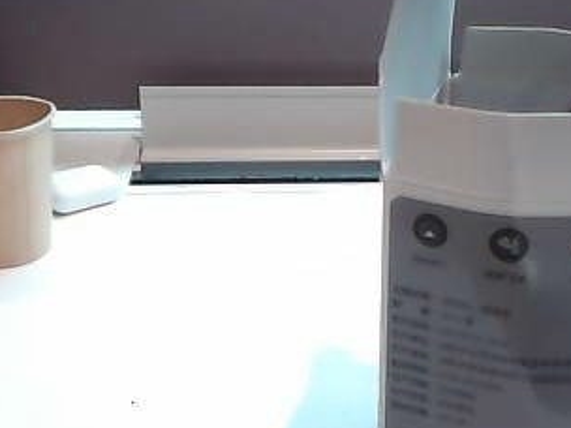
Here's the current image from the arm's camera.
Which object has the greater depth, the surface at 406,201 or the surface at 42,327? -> surface at 42,327
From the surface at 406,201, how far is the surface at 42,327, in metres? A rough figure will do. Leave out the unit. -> 0.30
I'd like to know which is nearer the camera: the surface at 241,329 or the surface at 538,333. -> surface at 538,333
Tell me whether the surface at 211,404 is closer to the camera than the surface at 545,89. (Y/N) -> N
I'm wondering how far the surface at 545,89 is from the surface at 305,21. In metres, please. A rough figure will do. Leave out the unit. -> 0.44
